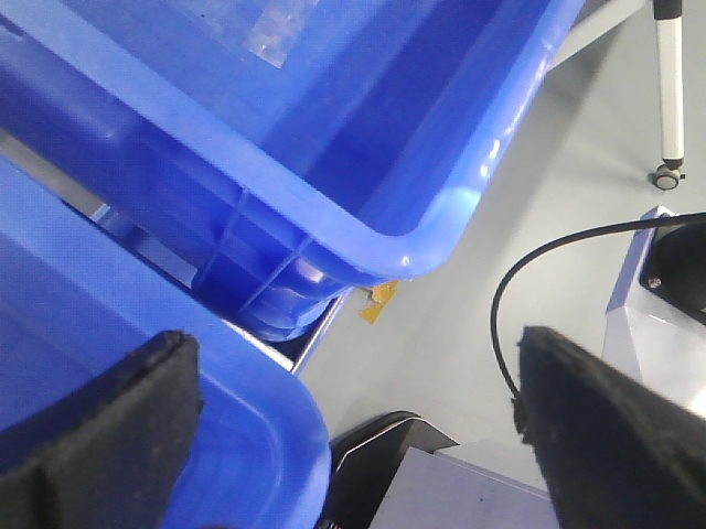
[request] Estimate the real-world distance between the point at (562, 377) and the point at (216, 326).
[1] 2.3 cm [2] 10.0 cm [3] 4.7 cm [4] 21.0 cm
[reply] 2
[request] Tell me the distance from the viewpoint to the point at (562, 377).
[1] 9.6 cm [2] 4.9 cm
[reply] 1
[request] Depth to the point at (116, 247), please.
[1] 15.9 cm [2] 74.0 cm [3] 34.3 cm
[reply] 1
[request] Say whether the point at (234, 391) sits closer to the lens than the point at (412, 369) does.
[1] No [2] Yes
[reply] 2
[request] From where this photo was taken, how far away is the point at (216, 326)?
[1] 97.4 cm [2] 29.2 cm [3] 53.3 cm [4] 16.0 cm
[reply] 4
